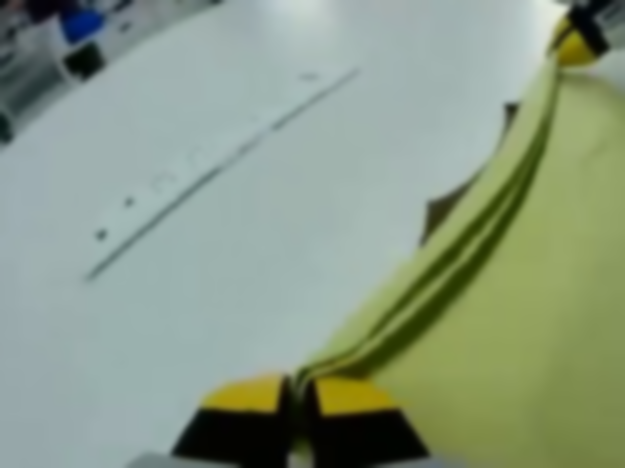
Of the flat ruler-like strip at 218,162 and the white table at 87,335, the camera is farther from the flat ruler-like strip.
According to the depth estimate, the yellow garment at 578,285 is 12.1 cm from the camera.
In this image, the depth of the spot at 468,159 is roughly 19.6 cm.
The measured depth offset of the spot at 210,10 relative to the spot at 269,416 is 60.2 cm.
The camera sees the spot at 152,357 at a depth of 15.4 cm.
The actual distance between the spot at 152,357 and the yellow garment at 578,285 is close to 20.6 cm.
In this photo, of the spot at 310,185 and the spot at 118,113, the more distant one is the spot at 118,113.
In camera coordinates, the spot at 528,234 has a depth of 14.6 cm.
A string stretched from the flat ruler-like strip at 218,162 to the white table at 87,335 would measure 15.1 cm.
